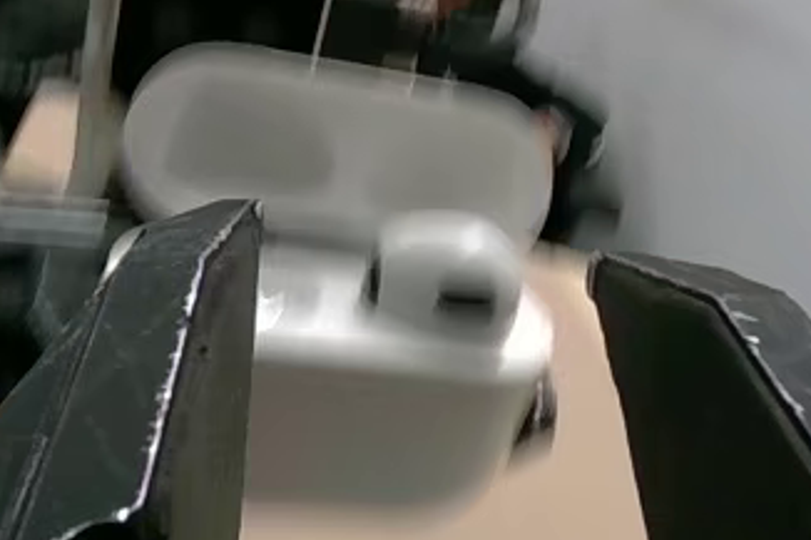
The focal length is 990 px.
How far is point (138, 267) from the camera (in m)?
0.076
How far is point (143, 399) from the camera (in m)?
0.062
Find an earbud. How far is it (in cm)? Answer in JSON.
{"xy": [446, 277], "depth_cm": 12.7}
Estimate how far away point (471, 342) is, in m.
0.126
